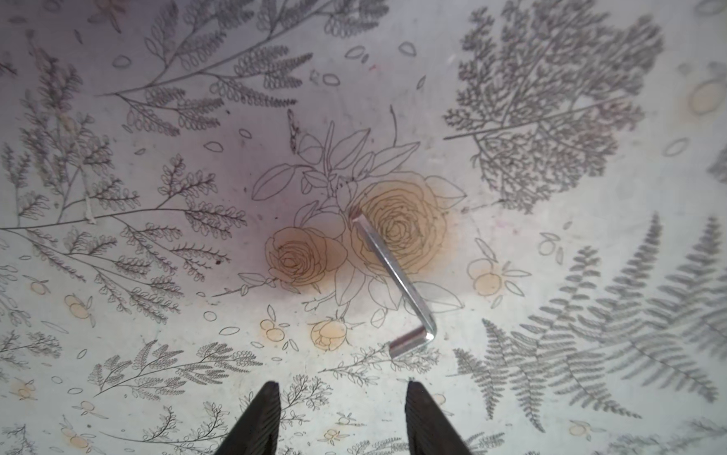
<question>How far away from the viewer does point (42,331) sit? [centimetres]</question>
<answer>13.3 centimetres.</answer>
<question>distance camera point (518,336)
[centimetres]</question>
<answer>12.6 centimetres.</answer>
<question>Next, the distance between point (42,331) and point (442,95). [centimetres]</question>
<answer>22.0 centimetres.</answer>
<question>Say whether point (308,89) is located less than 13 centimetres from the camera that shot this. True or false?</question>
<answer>True.</answer>
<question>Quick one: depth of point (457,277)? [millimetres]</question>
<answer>116 millimetres.</answer>
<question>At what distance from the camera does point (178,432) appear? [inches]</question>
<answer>6.3 inches.</answer>
